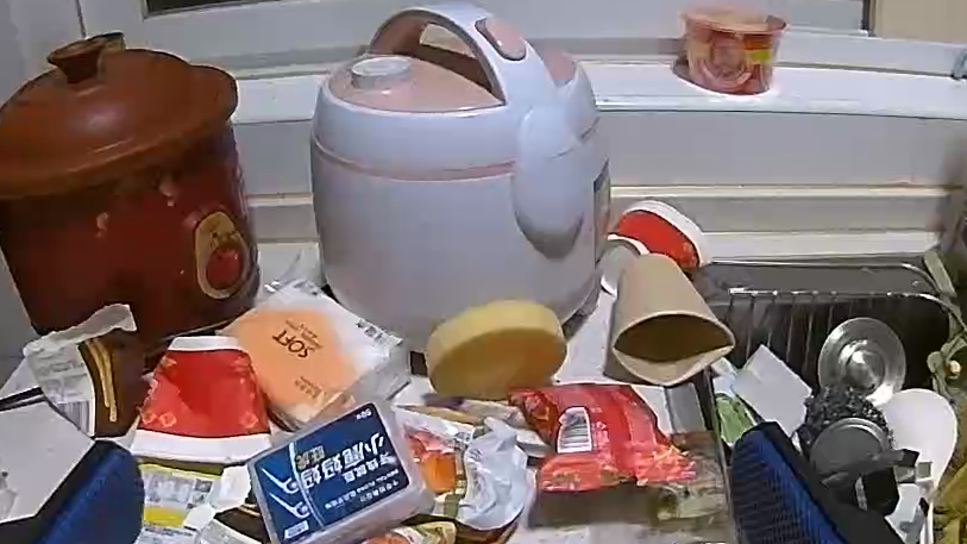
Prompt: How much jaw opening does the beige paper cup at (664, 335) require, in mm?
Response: 71 millimeters.

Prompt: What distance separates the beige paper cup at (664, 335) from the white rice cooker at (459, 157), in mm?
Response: 196 millimeters.

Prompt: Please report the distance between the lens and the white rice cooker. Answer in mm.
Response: 414 millimeters.

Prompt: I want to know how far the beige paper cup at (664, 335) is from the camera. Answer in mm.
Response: 486 millimeters.

